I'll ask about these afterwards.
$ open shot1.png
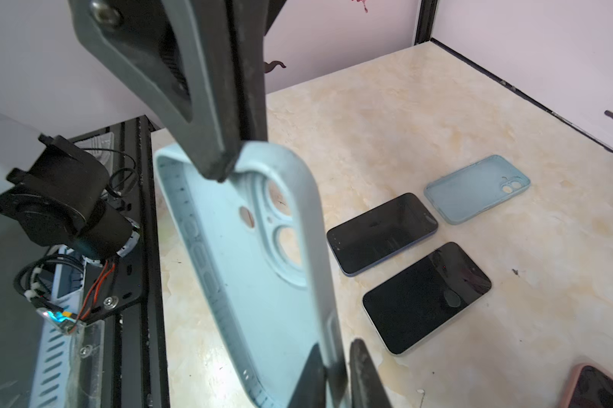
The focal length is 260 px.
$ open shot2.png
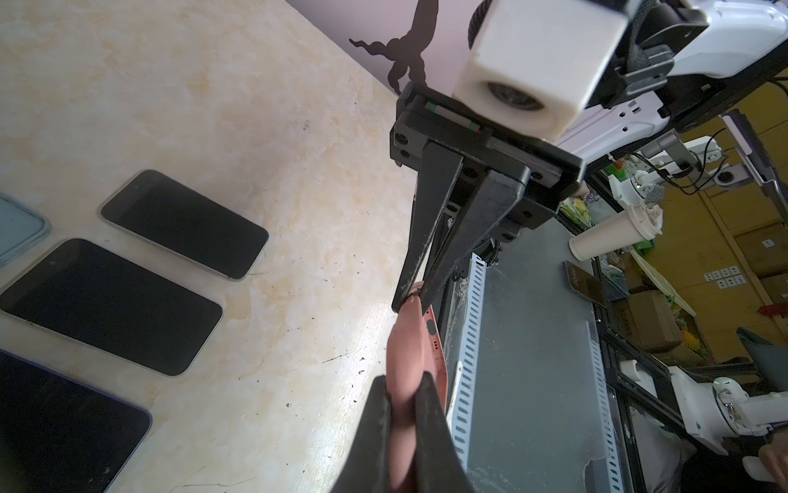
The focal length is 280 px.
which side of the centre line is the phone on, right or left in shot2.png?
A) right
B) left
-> B
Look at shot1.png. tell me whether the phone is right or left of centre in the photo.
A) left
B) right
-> B
